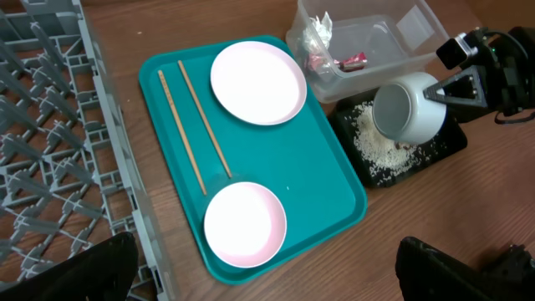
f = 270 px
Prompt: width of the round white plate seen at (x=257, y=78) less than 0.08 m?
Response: no

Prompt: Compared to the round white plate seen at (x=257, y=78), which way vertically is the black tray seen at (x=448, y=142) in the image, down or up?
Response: down

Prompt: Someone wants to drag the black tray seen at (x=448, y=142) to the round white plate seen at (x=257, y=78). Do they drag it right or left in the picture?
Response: left

